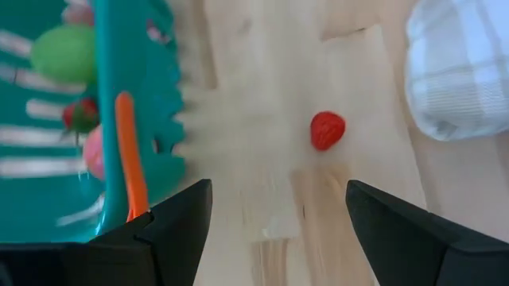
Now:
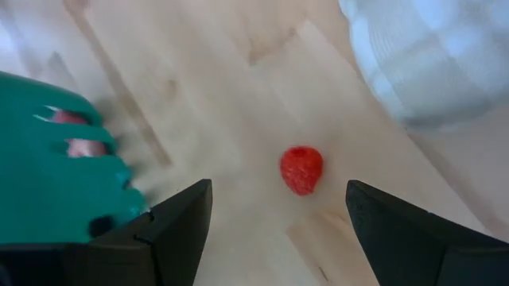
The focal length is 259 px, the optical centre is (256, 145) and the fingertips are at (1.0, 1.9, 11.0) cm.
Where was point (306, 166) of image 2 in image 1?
[331, 129]
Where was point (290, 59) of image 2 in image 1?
[352, 49]
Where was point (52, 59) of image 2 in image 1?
out of view
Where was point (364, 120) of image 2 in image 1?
[387, 112]
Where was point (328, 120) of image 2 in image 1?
[361, 102]
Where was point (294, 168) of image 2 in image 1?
[322, 127]
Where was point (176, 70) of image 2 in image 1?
[255, 16]
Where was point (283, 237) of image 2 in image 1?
[285, 176]
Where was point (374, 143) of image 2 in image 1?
[386, 131]
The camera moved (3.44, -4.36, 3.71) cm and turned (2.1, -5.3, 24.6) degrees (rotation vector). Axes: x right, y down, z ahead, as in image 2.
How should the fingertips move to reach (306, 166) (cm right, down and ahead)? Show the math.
Same point in image 1: (331, 129)
Lens distortion: small
Corrected for the turn = (331, 129) rotated by (-2.1, 5.3, -24.6) degrees = (345, 102)
Parallax in y = 102 - 166 = -64 px
Pixels from centre = 102 - 145 = -43 px
Depth = (focal length * move down - pixels from centre * move ahead) / parallax = (259 * (-4.36) - (-43) * 3.71) / (-64) = (-1129.24 - (-159.53)) / (-64) = -969.71 / (-64) = 15.2 cm
Right of the camera = (x - centre x) * depth / focal length = (306 - 256) * 15.2 / 259 = 2.9 cm
Down from the camera = (y - centre y) * depth / focal length = (166 - 145) * 15.2 / 259 = 1.2 cm
Offset = (right, down, depth) - fingertips = (2.9, 1.2, 15.2) - (1.0, 1.9, 11.0) = (1.9, -0.7, 4.2) cm
Between the fingers? no
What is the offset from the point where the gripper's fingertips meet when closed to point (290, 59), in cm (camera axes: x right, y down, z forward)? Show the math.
Same point in image 1: (352, 49)
Lens distortion: small
Corrected for the turn = (352, 49) rotated by (-2.1, 5.3, -24.6) degrees = (329, 20)
Parallax in x = 329 - 290 = 39 px
Pixels from centre = 329 - 256 = 73 px
Depth = (focal length * move right - pixels from centre * move ahead) / parallax = (259 * 3.44 - 73 * 3.71) / 39 = (890.96 - 270.83) / 39 = 620.13 / 39 = 15.9 cm
Right of the camera = (x - centre x) * depth / focal length = (290 - 256) * 15.9 / 259 = 2.1 cm
Down from the camera = (y - centre y) * depth / focal length = (59 - 145) * 15.9 / 259 = -5.3 cm
Offset = (right, down, depth) - fingertips = (2.1, -5.3, 15.9) - (1.0, 1.9, 11.0) = (1.1, -7.2, 4.9) cm
Between the fingers? no
